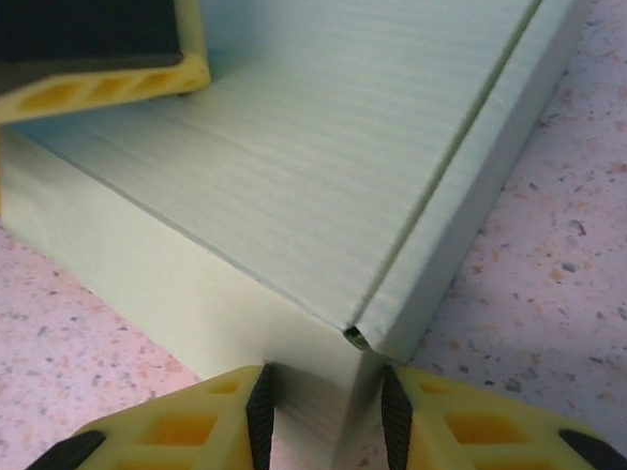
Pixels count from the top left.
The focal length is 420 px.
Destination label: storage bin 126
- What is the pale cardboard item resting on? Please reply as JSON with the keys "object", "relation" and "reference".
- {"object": "pale cardboard item", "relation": "on", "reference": "speckled surface"}
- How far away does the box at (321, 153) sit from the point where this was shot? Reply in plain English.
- Relative to the camera, the box at (321, 153) sits at a depth of 0.090 m.
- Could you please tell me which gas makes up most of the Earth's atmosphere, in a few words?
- Nitrogen gas
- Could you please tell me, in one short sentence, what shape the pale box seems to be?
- The box looks rectangular.
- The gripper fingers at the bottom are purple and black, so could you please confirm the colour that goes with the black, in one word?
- Yellow
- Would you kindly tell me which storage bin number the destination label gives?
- Bin 126
